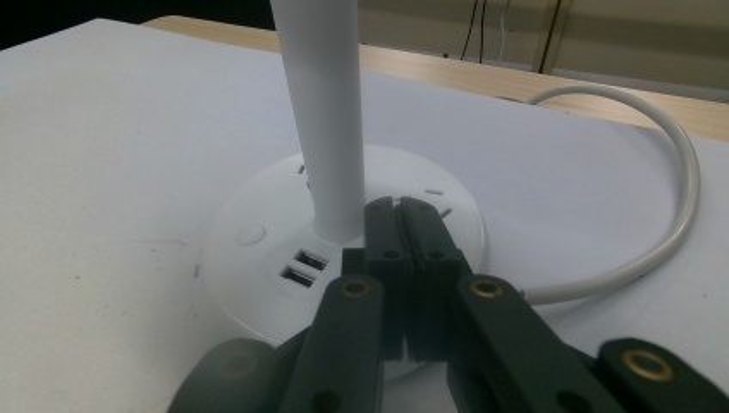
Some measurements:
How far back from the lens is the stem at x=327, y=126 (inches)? 4.5 inches
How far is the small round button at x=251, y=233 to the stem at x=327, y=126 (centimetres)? 6.2 centimetres
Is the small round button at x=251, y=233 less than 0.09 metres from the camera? no
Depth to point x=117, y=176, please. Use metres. 0.236 metres
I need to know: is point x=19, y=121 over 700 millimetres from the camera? no
